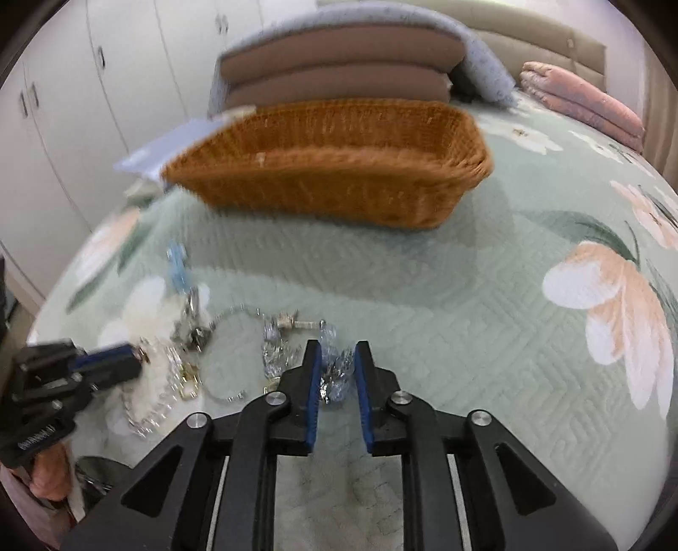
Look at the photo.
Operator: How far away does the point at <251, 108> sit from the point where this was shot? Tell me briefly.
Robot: From the lens, the point at <251, 108> is about 51.7 cm away.
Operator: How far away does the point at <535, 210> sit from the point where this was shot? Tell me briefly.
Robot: From the lens, the point at <535, 210> is about 18.6 cm away.
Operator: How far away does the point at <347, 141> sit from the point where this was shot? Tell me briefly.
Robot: From the lens, the point at <347, 141> is about 27.9 cm away.
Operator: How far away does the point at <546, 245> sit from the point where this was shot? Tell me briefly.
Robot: From the lens, the point at <546, 245> is about 15.7 cm away.
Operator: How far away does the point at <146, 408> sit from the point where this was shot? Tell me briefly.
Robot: From the lens, the point at <146, 408> is about 11.8 cm away.
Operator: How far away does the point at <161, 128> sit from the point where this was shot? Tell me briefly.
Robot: From the lens, the point at <161, 128> is about 90.7 cm away.
